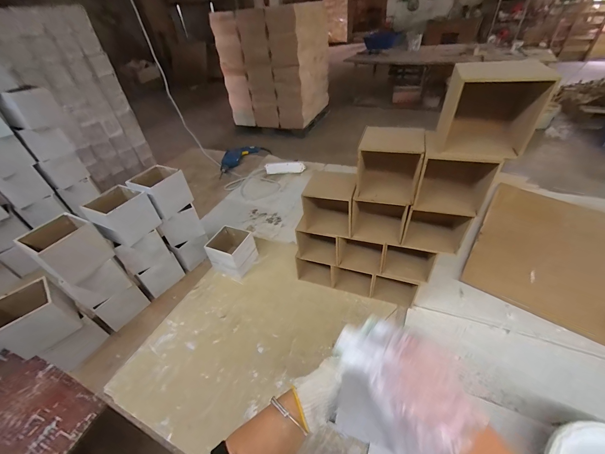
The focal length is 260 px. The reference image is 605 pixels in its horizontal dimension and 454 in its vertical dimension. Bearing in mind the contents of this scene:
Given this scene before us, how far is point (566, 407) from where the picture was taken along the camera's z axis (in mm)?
505

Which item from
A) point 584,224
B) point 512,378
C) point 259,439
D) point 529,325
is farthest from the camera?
point 584,224

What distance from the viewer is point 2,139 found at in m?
0.788

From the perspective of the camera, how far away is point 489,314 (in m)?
0.666

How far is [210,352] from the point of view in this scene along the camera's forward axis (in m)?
0.659

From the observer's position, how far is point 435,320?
67.2 cm

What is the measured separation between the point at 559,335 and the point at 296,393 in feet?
2.203

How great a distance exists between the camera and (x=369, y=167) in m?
0.592

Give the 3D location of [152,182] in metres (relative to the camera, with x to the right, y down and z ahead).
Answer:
(-0.441, -0.132, 0.760)

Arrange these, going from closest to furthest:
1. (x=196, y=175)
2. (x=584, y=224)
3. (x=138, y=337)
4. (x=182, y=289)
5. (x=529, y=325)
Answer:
1. (x=529, y=325)
2. (x=138, y=337)
3. (x=182, y=289)
4. (x=584, y=224)
5. (x=196, y=175)

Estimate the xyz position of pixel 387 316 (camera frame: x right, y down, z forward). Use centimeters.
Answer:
(22.7, 24.0, 69.3)

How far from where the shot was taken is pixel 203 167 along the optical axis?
158.7 centimetres

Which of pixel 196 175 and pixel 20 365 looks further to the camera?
pixel 196 175

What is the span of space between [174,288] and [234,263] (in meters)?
0.236

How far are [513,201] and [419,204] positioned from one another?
2.705 feet

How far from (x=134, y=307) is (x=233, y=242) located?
0.354 metres

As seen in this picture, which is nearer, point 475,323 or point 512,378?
point 512,378

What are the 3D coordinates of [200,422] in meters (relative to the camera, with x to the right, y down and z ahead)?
(-0.224, 0.429, 0.566)

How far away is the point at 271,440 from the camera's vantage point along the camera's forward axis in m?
0.316

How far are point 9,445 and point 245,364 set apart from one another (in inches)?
28.01

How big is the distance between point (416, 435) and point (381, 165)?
49.4 cm

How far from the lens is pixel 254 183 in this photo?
4.386 ft

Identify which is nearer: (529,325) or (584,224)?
(529,325)
